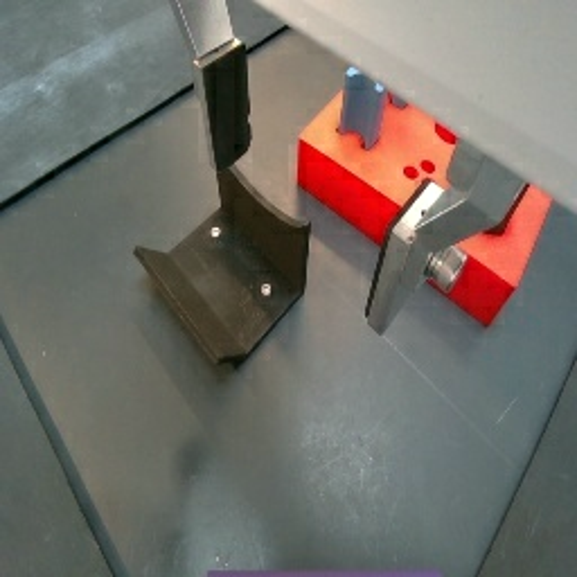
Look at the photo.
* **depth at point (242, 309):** 0.326 m
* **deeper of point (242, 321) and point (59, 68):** Point (59, 68)
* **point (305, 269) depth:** 0.320 m
